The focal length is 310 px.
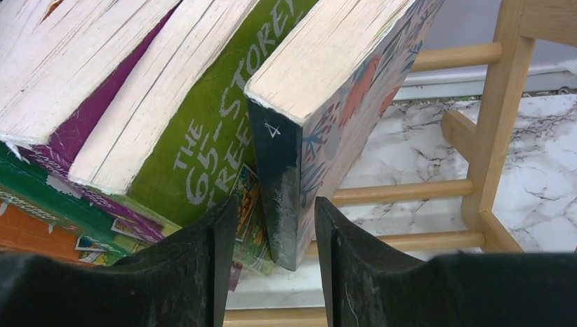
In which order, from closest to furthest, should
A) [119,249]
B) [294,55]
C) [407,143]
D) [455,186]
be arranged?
[294,55]
[119,249]
[455,186]
[407,143]

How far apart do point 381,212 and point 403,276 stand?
288mm

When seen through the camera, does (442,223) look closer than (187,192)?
No

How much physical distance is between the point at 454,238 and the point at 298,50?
0.786 ft

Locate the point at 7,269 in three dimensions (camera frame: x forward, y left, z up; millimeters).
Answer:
(33, 31, -12)

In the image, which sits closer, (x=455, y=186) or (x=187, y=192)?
(x=187, y=192)

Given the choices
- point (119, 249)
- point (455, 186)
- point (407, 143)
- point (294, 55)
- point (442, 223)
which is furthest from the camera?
point (407, 143)

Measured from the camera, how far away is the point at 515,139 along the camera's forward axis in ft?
1.05

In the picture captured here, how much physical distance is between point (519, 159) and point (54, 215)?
1.271 feet

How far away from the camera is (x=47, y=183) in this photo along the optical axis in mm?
110

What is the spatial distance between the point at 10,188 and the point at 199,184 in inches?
2.40

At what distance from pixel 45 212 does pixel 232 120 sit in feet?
0.27

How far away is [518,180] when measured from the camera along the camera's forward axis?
0.31 m

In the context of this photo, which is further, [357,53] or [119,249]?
[119,249]

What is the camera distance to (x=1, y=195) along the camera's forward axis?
109 mm

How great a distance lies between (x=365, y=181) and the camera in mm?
328

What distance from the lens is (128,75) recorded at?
104 millimetres

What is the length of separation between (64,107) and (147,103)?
0.087ft

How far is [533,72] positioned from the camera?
340 mm

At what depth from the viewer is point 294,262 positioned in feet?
0.77

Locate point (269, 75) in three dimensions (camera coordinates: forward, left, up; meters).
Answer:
(0.095, 0.006, 0.027)

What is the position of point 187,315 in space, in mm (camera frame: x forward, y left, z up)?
(77, 26, -39)

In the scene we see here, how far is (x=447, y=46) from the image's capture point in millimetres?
317
